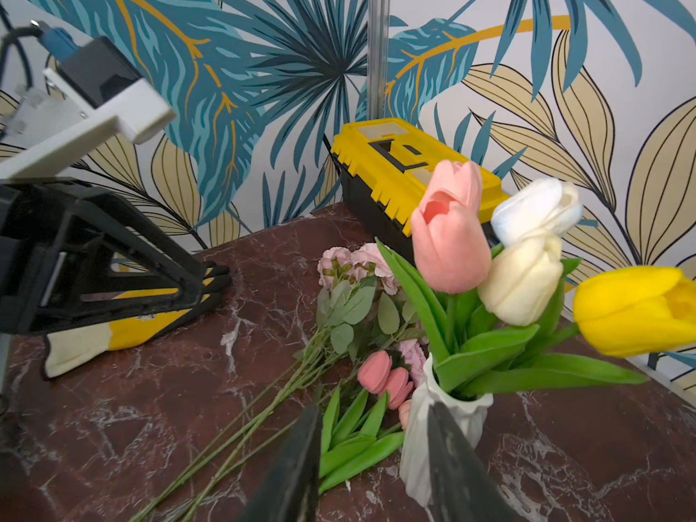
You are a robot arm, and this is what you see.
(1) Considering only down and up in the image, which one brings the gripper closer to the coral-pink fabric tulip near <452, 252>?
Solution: Up
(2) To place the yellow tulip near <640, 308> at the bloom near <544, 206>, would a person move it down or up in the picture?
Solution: Up
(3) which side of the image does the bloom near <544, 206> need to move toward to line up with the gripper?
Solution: Left
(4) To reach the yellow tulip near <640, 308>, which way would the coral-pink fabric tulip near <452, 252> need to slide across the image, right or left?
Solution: Right
